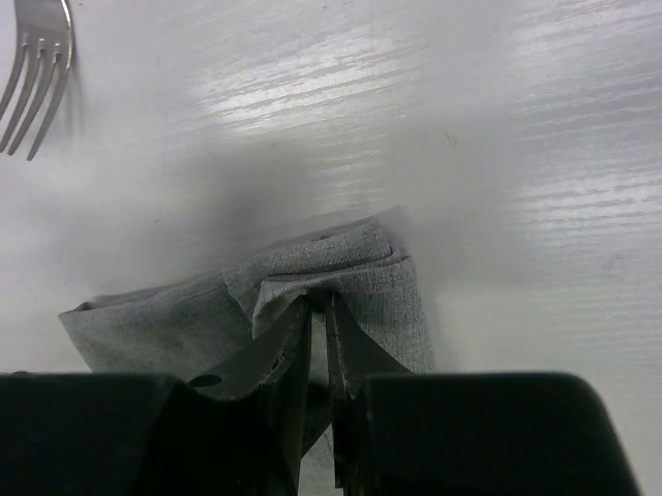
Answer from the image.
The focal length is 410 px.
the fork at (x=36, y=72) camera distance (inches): 6
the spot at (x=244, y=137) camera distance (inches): 6
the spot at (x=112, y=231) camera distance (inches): 7
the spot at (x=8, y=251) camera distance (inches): 8
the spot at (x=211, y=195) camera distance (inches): 7
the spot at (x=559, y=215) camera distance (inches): 5
